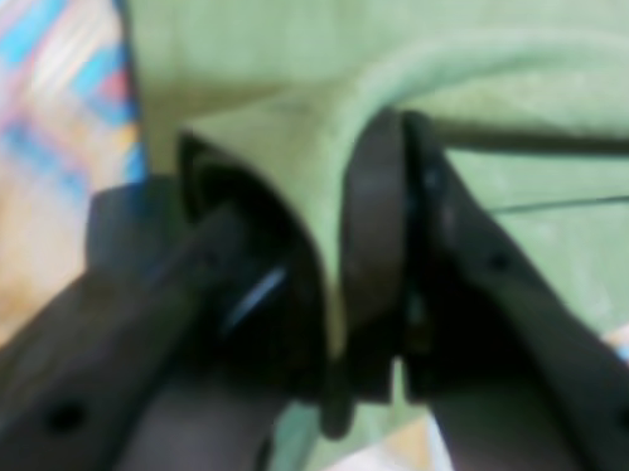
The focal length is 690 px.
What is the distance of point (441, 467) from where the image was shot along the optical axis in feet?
0.59

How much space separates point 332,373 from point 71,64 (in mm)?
86

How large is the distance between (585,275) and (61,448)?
0.16 meters

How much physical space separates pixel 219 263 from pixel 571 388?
0.150 feet

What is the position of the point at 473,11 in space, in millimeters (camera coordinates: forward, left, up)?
(179, -43, 60)

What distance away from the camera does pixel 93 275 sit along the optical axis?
0.472 feet

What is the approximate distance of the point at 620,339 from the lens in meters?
0.20

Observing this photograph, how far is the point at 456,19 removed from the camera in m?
0.18

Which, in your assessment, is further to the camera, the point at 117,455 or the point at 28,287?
the point at 28,287

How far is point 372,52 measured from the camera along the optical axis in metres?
0.16

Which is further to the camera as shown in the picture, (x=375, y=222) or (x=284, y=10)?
(x=284, y=10)

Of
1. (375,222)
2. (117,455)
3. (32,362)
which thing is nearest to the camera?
(117,455)

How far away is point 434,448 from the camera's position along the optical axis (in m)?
0.18

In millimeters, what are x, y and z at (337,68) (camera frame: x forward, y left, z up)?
(159, -6, 39)

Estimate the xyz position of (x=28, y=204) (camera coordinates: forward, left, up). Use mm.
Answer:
(139, 56, 6)

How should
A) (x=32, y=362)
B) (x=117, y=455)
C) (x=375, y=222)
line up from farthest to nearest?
(x=32, y=362), (x=375, y=222), (x=117, y=455)

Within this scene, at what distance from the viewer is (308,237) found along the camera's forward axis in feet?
0.31

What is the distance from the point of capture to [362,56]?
16.2cm

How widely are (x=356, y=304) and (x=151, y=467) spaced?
3.6cm

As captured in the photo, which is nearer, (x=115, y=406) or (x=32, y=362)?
(x=115, y=406)

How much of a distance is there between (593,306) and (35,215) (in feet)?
0.48

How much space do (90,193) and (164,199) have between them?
0.01m

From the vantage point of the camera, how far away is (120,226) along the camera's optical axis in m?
0.15
